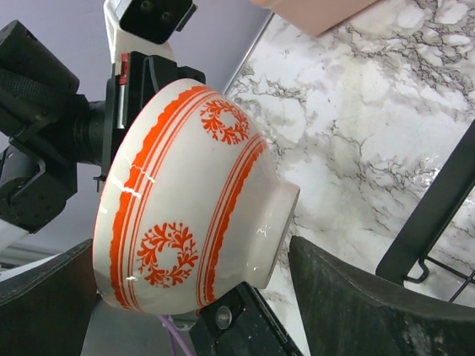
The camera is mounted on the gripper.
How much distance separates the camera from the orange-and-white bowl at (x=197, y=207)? 0.111 meters
